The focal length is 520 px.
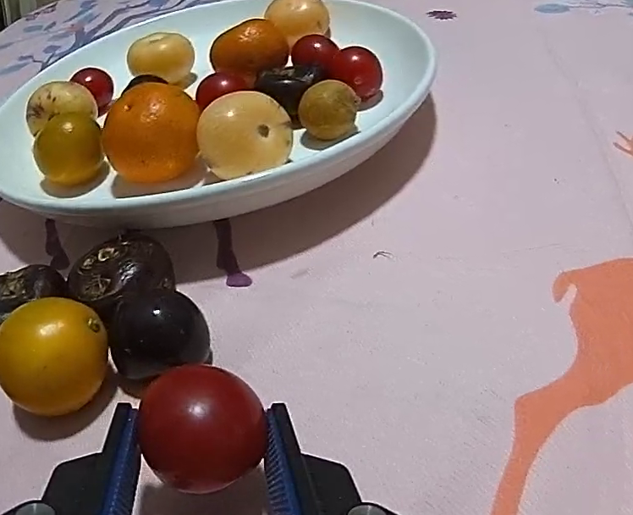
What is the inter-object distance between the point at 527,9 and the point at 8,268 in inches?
17.94

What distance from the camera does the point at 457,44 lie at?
0.35 m

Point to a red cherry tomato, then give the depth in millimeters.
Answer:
(201,425), 104 millimeters

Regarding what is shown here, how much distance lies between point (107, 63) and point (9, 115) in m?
0.09

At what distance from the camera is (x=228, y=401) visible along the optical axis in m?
0.11

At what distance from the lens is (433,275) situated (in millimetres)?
187

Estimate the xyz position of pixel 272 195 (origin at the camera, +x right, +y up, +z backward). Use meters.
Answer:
(-0.016, 0.023, -0.194)

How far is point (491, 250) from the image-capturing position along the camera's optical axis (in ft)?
0.64

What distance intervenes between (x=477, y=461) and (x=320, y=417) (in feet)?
0.16

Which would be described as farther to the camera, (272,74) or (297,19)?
(297,19)

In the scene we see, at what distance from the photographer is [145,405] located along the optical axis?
11.0 centimetres

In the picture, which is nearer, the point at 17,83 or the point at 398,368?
the point at 398,368

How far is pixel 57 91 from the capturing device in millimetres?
252

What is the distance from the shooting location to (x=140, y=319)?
15.1 cm

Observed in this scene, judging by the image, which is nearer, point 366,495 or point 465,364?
point 366,495

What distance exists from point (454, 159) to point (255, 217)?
0.324 ft

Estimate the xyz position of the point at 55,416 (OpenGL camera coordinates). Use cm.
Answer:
(-8.0, -5.0, -14.2)

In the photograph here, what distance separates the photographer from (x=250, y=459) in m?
0.11
